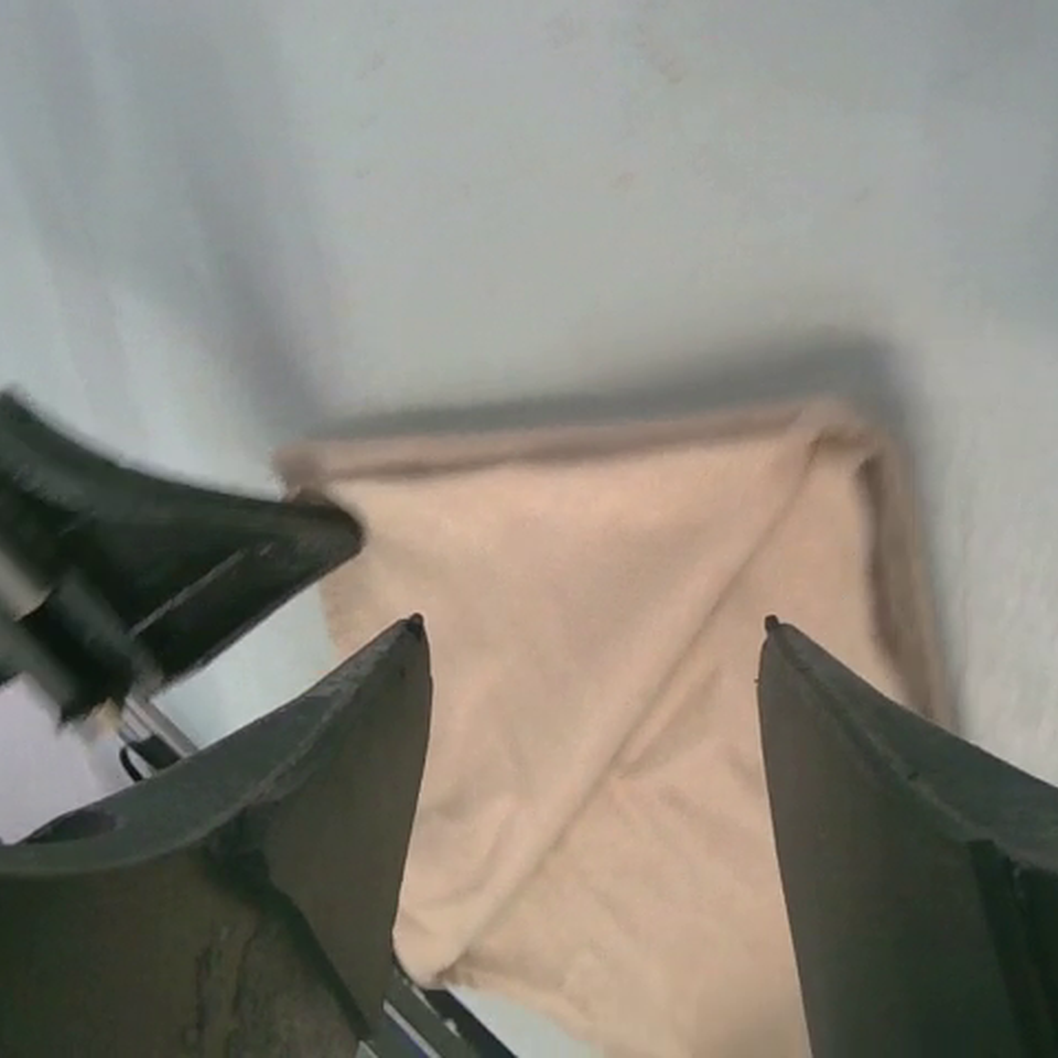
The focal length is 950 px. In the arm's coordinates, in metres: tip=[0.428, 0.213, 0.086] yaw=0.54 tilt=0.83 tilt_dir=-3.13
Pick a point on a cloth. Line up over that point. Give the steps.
Cloth: at (591, 549)
Going straight down, the gripper lands at: (844, 483)
Error right in the picture ≈ -0.071 m
Error up in the picture ≈ -0.044 m
Picture right, in the arm's axes = (cos(yaw), sin(yaw)) = (cos(0.54), sin(0.54)) = (0.858, 0.514)
Picture up, in the arm's axes = (-sin(yaw), cos(yaw)) = (-0.514, 0.858)
Move = error right × picture right + error up × picture up = -0.071 × (0.858, 0.514) + (-0.044) × (-0.514, 0.858) = (-0.038, -0.074) m
Goal = tip + move = (0.428, 0.213) + (-0.038, -0.074) = (0.390, 0.139) m
Distance to move = √((-0.038)² + (-0.074)²) = 0.083 m
Lined up already (within 0.02 m)? 0.083 ≥ 0.02, so no
